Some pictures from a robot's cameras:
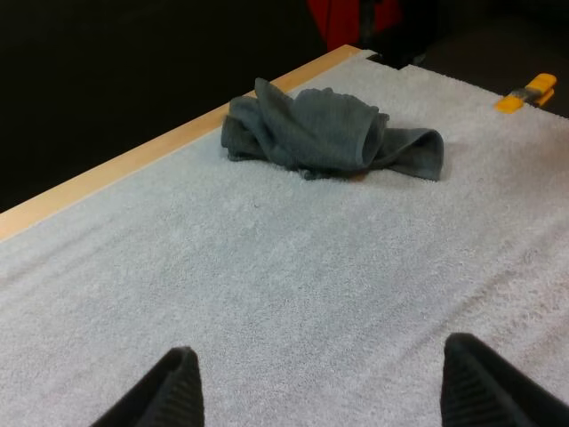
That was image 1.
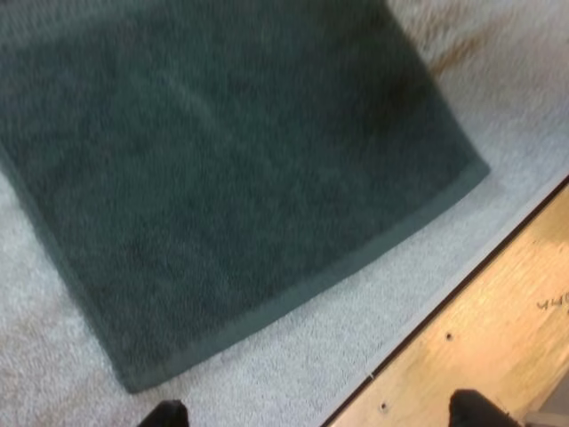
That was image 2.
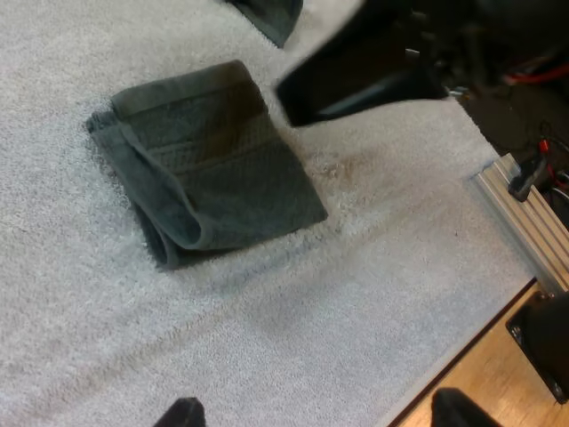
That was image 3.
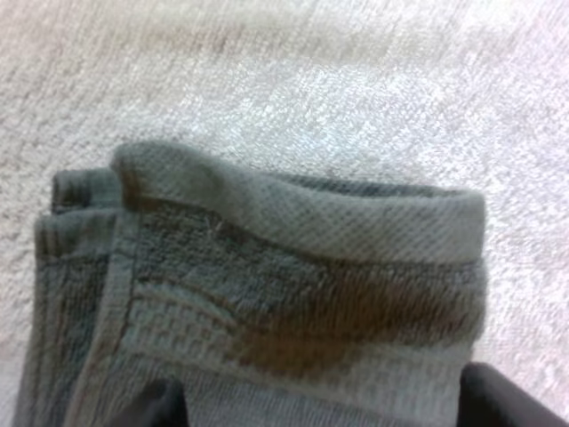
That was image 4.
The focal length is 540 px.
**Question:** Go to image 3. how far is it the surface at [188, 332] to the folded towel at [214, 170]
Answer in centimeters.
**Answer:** A straight line from the surface at [188, 332] to the folded towel at [214, 170] would be 12.7cm long.

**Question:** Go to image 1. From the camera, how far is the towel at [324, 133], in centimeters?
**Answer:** The towel at [324, 133] has a depth from the camera of 66.3cm.

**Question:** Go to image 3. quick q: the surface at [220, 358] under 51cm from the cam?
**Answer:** yep

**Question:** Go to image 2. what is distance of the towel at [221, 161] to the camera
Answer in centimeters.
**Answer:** Along the camera's viewing axis, the towel at [221, 161] is 33.8cm out.

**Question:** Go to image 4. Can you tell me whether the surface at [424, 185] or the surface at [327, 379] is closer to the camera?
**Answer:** Of the surface at [424, 185] and the surface at [327, 379], nearest the camera position is the surface at [327, 379].

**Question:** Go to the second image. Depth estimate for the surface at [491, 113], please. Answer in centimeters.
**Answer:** The depth at the surface at [491, 113] is 42.5cm.

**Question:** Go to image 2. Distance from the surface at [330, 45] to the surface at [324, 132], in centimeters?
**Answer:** Going straight from the surface at [324, 132] to the surface at [330, 45] covers 6.4cm.

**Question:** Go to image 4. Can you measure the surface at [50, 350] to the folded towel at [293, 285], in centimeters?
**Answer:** The estimated distance from the folded towel at [293, 285] to the surface at [50, 350] is 5.5cm.

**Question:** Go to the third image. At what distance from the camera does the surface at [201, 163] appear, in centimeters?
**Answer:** Along the camera's viewing axis, the surface at [201, 163] is 41.7cm out.

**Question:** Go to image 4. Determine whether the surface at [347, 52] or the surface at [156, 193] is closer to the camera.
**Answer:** Between the surface at [347, 52] and the surface at [156, 193], the lens is nearest to the surface at [156, 193].

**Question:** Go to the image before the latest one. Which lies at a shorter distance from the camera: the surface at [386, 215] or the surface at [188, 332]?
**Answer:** Checking the surface at [386, 215] against the surface at [188, 332], the one with less depth is the surface at [188, 332].

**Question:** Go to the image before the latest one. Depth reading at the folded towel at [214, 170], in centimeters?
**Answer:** Measured from the camera, the folded towel at [214, 170] is 42.1cm away.

